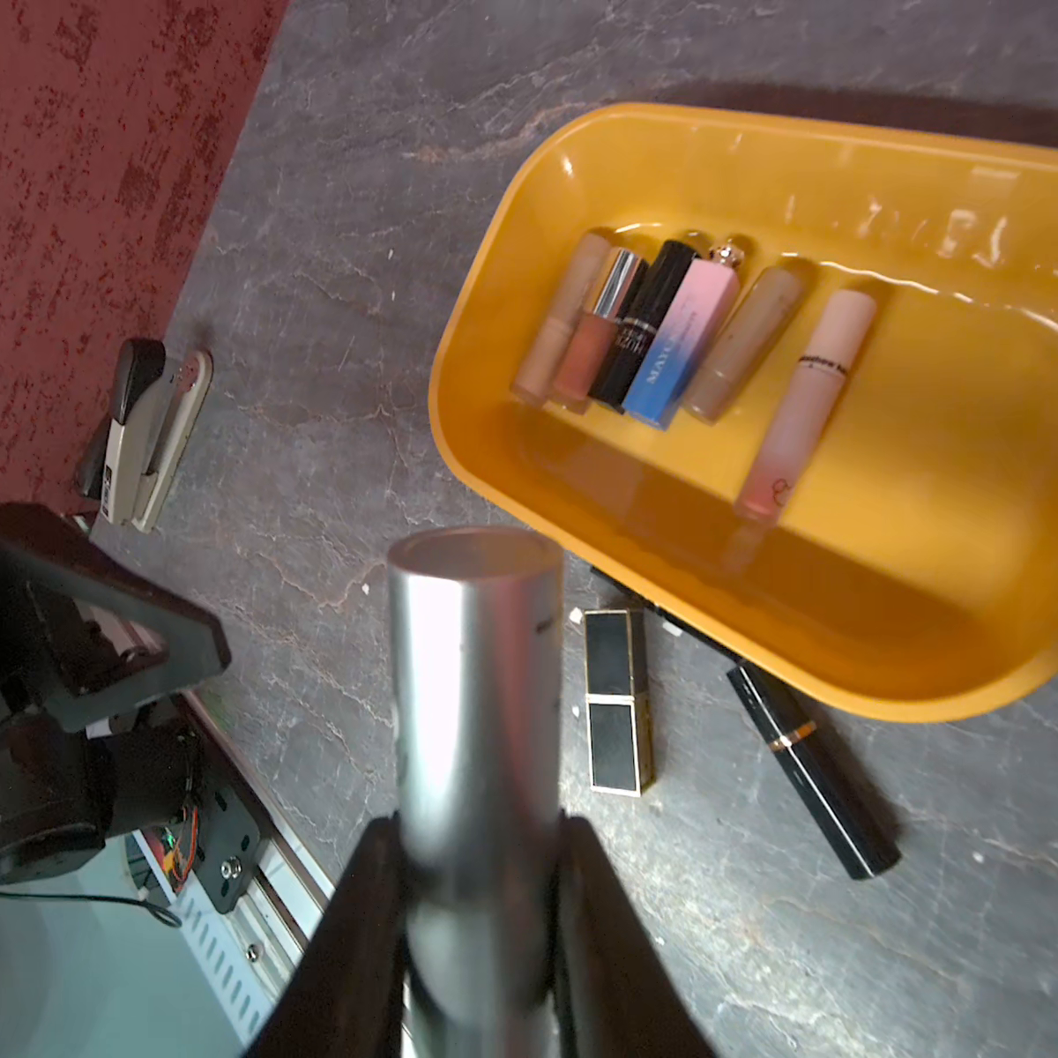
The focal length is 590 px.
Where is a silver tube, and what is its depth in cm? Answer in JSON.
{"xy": [478, 582], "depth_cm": 6.9}
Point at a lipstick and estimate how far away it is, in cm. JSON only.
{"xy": [642, 317], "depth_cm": 27.7}
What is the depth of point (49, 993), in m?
0.510
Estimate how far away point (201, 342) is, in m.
0.516
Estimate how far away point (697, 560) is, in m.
0.268
